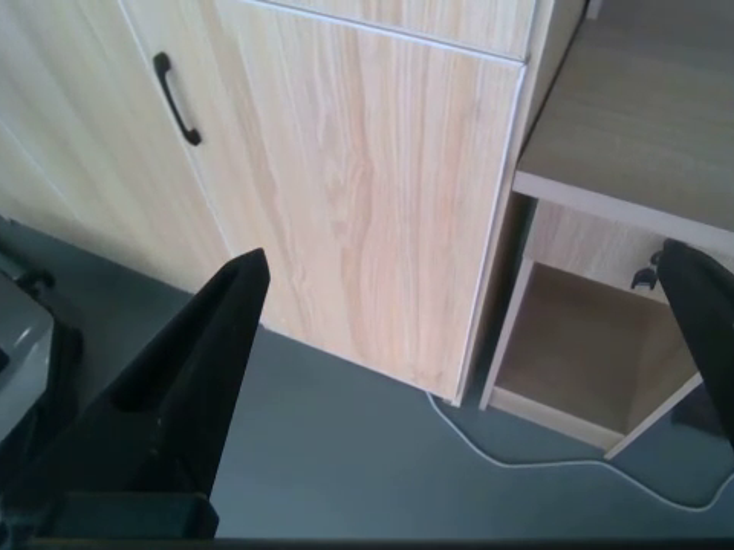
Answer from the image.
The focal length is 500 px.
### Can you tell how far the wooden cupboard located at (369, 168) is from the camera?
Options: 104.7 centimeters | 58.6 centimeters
58.6 centimeters

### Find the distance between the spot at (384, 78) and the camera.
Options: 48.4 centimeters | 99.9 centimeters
48.4 centimeters

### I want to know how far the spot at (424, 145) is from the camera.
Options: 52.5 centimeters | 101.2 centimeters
52.5 centimeters

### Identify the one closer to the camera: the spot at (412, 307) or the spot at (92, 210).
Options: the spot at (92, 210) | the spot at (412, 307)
the spot at (412, 307)

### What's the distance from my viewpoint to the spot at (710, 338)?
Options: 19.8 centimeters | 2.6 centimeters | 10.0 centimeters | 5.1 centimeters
10.0 centimeters

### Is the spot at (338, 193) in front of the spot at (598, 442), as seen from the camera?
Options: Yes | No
Yes

